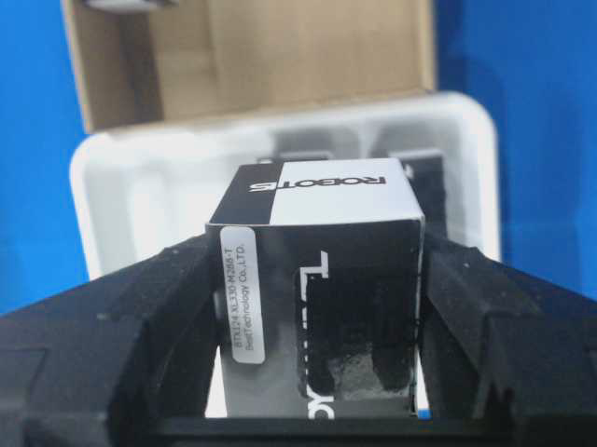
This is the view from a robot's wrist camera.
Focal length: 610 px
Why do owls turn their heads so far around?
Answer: Their eyes are fixed in their sockets, so they must turn their heads to look around.
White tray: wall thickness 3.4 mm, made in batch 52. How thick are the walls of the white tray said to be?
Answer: 3.4 mm
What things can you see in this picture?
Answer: A black and white ROBOTIS box, dark gripper fingers, a white tray, an open brown cardboard box and a blue surface are in view.
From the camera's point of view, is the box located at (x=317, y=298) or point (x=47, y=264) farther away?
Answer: Point (x=47, y=264)
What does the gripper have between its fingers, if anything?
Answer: A small black and white box
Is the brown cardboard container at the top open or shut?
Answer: Open
